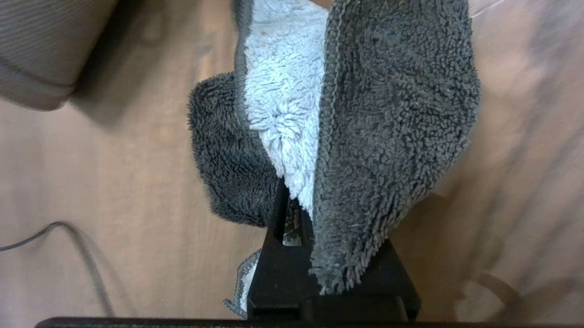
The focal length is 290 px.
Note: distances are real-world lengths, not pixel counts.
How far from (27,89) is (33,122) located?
0.225 meters

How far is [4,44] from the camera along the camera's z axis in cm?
17.0

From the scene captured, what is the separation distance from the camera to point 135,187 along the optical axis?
0.282 m

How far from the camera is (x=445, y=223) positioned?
5.76 inches

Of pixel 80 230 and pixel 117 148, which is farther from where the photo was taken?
pixel 80 230

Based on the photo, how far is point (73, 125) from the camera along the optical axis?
12.68 inches

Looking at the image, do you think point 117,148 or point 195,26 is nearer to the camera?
point 195,26

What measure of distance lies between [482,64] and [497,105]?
0.018 metres

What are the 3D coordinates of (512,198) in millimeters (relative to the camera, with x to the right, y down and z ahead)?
(98, 15, 131)

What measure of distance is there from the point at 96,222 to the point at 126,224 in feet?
0.221

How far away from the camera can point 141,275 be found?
31.4cm

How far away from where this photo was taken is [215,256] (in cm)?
24.2

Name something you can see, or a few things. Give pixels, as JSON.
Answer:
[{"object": "cloth", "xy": [365, 113]}]

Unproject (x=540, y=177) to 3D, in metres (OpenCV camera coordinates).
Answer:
(0.104, 0.005, 0.123)

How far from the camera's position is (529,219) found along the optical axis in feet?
0.426

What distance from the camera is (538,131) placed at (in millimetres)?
119

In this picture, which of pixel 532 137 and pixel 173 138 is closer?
pixel 532 137

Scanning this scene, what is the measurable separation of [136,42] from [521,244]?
0.938ft
